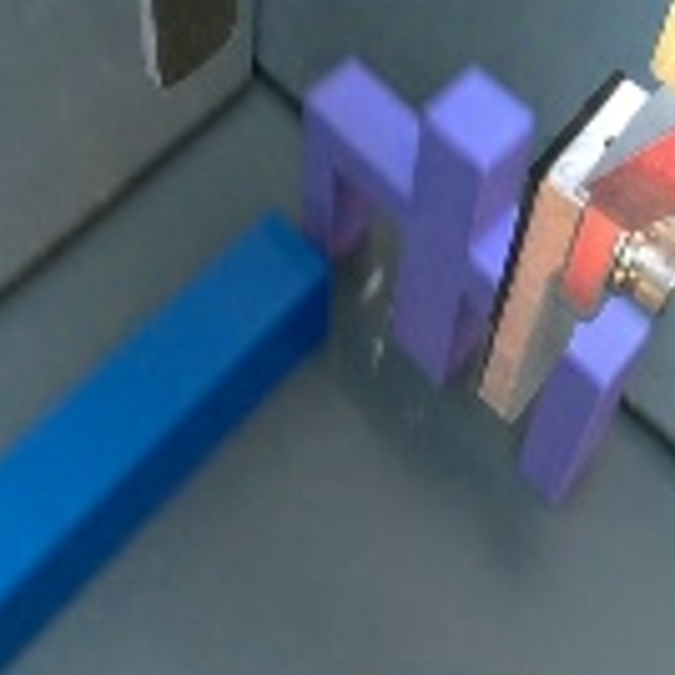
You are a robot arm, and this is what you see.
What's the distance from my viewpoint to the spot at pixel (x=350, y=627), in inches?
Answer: It's 12 inches away.
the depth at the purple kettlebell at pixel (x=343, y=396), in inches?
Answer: I can't answer that: there isn't a purple kettlebell in the photo.
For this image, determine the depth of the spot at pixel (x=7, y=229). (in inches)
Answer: Somewhere near 14 inches.
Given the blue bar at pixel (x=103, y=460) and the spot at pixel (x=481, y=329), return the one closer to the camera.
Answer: the blue bar at pixel (x=103, y=460)
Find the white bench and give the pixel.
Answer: The camera can't see the white bench from here.
